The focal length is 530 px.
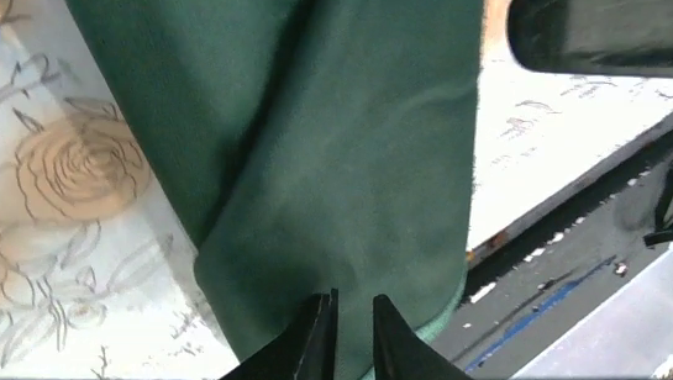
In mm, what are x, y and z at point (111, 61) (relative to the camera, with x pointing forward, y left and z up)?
(96, 39, 22)

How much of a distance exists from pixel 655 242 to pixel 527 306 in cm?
11.2

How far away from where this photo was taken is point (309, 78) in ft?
0.36

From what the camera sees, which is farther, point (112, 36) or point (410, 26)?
point (410, 26)

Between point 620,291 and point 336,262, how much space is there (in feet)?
1.03

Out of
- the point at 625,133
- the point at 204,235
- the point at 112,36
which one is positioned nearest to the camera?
the point at 112,36

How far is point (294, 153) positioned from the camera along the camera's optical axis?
115mm

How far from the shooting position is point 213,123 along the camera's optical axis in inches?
4.17

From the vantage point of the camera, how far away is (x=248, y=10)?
0.10 m

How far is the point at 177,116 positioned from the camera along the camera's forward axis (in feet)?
0.34

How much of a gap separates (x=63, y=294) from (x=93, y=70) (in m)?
0.06

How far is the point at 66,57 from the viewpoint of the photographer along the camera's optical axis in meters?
0.10

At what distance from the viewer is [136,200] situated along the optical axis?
126 millimetres

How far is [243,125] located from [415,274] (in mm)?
76

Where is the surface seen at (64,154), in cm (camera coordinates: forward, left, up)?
(11.1, 5.5, 0.7)

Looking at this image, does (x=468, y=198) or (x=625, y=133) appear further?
(x=625, y=133)

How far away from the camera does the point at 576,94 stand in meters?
0.21

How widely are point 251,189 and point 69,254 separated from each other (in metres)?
0.05

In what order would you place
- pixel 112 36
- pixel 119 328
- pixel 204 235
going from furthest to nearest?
pixel 119 328 → pixel 204 235 → pixel 112 36

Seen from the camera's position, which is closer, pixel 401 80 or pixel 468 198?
pixel 401 80

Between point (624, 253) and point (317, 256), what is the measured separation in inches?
10.76

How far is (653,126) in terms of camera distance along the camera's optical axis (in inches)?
10.62

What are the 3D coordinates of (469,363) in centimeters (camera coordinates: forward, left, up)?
(28.7, -7.5, -9.7)
